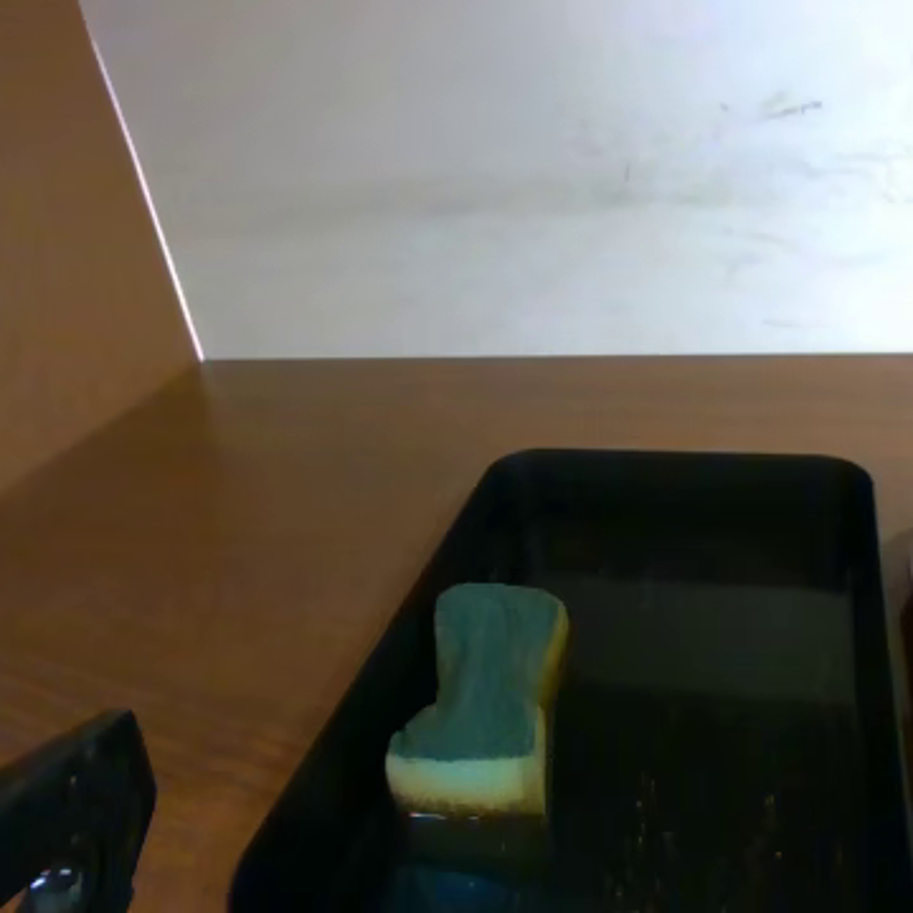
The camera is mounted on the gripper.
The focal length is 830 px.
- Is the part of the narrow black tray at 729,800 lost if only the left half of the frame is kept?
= yes
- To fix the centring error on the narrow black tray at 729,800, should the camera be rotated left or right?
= right
